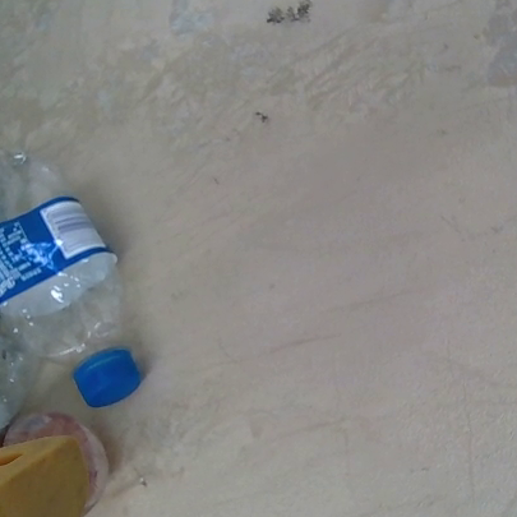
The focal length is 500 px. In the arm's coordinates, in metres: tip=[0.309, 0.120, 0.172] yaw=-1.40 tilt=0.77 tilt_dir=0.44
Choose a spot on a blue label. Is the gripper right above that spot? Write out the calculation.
Blue label: pixel (26, 249)
Going straight down, the gripper lands at: (420, 437)
Offset right in the image ≈ -0.203 m
Offset up in the image ≈ 0.096 m
Image right, in the arm's axes = (cos(yaw), sin(yaw)) = (cos(-1.40), sin(-1.40)) = (0.170, -0.985)
Image up, in the arm's axes = (-sin(yaw), cos(yaw)) = (0.985, 0.170)
Move = offset right · image right + offset up · image up = -0.203 · (0.170, -0.985) + 0.096 · (0.985, 0.170) = (0.060, 0.216) m
New position = tip + move = (0.309, 0.120) + (0.060, 0.216) = (0.369, 0.336) m
Length of the move = √(0.060² + 0.216²) = 0.224 m
Lined up (within 0.02 m)? 0.224 ≥ 0.02, so no
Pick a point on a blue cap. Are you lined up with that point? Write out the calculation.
Blue cap: pixel (109, 374)
Going straight down, the gripper lands at: (420, 437)
Offset right in the image ≈ -0.155 m
Offset up in the image ≈ 0.030 m
Image right, in the arm's axes = (cos(yaw), sin(yaw)) = (cos(-1.40), sin(-1.40)) = (0.170, -0.985)
Image up, in the arm's axes = (-sin(yaw), cos(yaw)) = (0.985, 0.170)
Move = offset right · image right + offset up · image up = -0.155 · (0.170, -0.985) + 0.030 · (0.985, 0.170) = (0.003, 0.158) m
New position = tip + move = (0.309, 0.120) + (0.003, 0.158) = (0.312, 0.278) m
Length of the move = √(0.003² + 0.158²) = 0.158 m
Lined up (within 0.02 m)? 0.158 ≥ 0.02, so no
